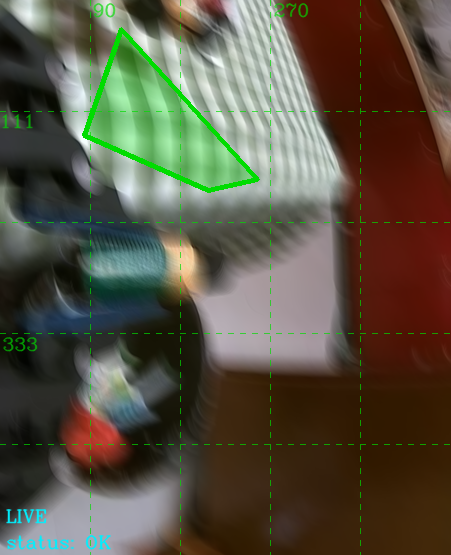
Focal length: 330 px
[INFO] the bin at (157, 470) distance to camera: 283 mm
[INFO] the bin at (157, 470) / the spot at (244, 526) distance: 610 mm
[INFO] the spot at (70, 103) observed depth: 134 mm
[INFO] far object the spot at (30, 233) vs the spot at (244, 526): the spot at (244, 526)
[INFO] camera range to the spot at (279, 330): 1283 mm
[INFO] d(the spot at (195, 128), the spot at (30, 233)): 122 mm
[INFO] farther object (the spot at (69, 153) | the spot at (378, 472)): the spot at (378, 472)
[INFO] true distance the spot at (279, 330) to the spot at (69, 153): 1262 mm
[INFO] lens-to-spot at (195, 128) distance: 199 mm
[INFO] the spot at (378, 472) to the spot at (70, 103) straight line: 710 mm
